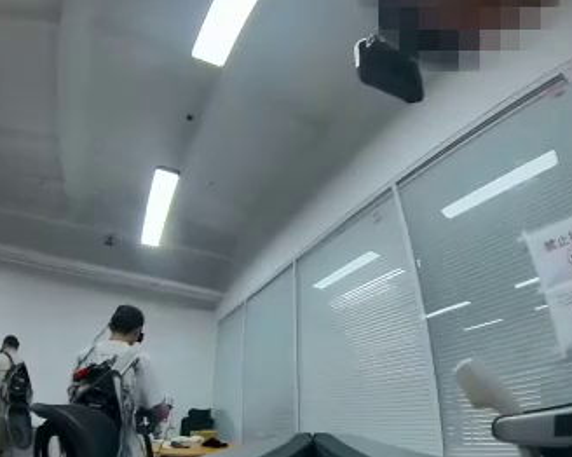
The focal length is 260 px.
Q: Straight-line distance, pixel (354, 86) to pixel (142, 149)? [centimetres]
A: 225.5 centimetres.
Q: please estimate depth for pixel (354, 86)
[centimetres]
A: 224.8 centimetres.
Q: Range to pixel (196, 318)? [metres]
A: 3.854 metres.
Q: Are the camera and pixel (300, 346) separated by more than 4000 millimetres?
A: No.
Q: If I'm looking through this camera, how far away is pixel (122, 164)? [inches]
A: 118.1 inches.
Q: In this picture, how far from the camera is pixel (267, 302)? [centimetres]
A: 256.5 centimetres.
